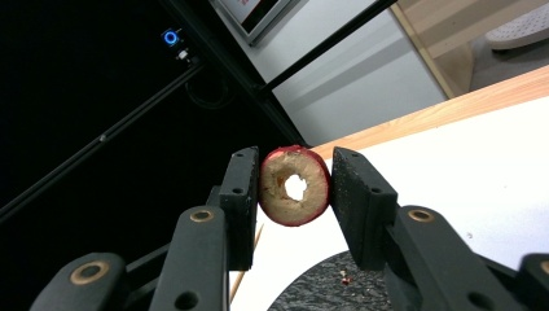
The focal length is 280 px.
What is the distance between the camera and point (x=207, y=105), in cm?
~152.2 centimeters

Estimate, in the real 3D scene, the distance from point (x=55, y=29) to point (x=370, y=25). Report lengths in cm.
~141.3 centimeters

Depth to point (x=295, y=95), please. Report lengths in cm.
~186.1 centimeters

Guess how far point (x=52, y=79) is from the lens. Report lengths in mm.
~1123 millimeters

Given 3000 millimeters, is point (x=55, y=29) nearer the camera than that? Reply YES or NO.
YES

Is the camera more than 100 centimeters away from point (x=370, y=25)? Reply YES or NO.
YES

